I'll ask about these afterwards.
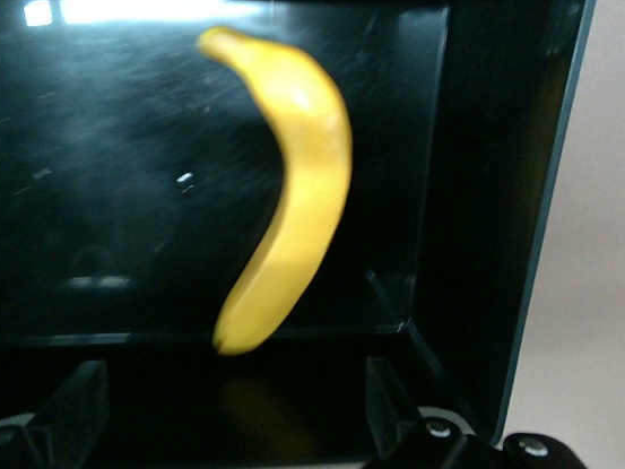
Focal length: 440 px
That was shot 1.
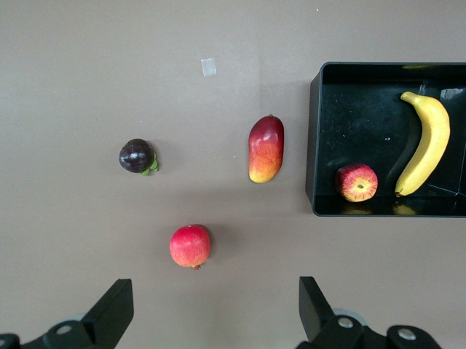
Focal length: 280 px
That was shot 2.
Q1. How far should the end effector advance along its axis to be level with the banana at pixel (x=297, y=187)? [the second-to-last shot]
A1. 7.4 centimeters along the approach axis.

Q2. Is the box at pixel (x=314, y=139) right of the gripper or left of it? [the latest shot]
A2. Right for the box at pixel (x=314, y=139).

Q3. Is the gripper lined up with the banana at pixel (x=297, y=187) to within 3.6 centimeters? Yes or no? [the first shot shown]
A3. No

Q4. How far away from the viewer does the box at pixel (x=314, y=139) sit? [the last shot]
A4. Estimated at 45.4 centimeters.

